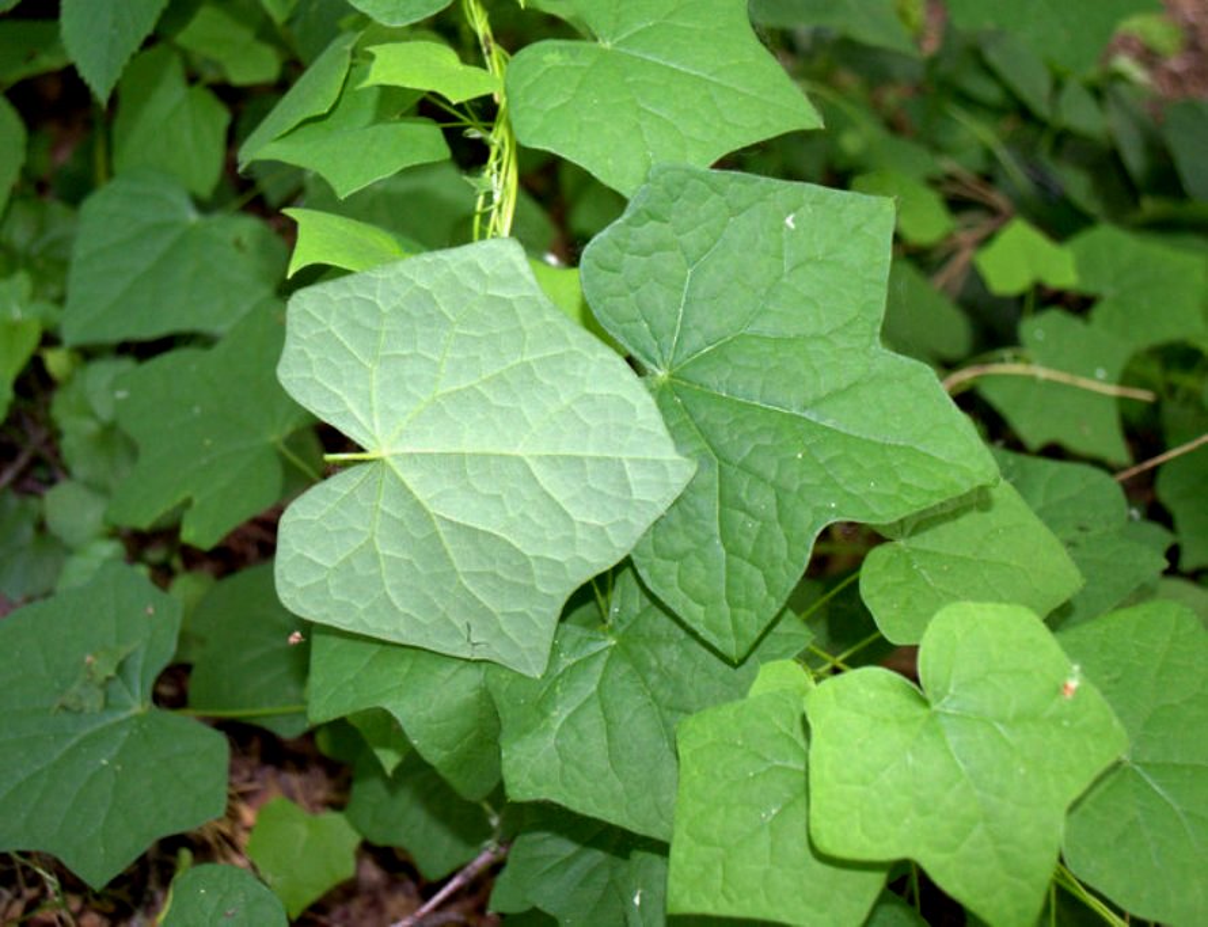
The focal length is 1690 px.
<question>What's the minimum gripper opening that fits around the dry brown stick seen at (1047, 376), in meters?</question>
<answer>0.004</answer>
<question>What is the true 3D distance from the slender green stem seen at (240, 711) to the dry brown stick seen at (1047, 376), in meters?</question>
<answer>0.303</answer>
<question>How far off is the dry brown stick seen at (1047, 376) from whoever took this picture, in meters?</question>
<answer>0.604</answer>
